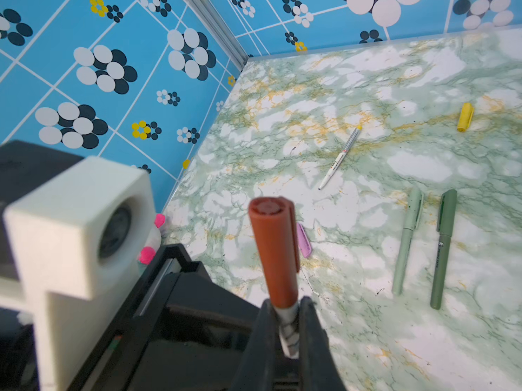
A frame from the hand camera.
Camera distance of the dark green pen at x=442, y=249? -> 28cm
Camera distance of the yellow cap at x=465, y=117? -> 33cm
Camera distance of the white-yellow pen at x=339, y=157? -> 41cm
Camera distance of the brown cap at x=271, y=249? -> 7cm
Camera distance of the pale green pen at x=406, y=241? -> 31cm
